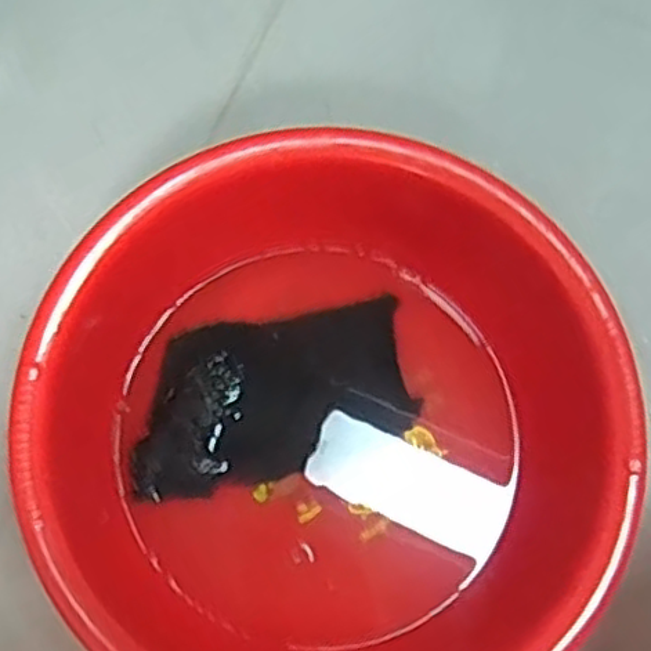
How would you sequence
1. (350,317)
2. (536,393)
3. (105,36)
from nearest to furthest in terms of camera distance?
1. (536,393)
2. (350,317)
3. (105,36)

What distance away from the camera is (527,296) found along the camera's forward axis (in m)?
0.578

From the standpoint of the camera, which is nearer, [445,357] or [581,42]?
[445,357]

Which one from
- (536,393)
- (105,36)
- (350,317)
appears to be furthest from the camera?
(105,36)

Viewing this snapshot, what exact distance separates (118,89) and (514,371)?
39.8 cm

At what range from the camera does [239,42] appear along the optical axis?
2.341ft

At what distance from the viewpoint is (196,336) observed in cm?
63.5

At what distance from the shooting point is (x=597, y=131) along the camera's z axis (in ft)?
2.351

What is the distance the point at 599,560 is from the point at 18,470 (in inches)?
14.10

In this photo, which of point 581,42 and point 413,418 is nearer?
point 413,418

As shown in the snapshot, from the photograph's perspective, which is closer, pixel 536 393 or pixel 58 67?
pixel 536 393

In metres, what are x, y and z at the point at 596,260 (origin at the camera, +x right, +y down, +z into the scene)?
(0.221, -0.053, 0.706)

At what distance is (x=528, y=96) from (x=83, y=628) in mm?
542

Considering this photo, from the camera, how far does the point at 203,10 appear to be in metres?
0.723

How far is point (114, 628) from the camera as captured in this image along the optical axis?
481mm

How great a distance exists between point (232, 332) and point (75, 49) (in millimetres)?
289

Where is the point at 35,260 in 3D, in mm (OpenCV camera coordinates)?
(-230, -52, 664)

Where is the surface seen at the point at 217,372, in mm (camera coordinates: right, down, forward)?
(-80, 35, 622)

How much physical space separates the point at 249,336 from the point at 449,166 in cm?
19.0

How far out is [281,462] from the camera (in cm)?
62.5

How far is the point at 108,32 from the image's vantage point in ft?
2.366

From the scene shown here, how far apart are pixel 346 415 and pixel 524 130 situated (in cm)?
28.7

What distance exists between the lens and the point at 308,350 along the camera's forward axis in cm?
64.2
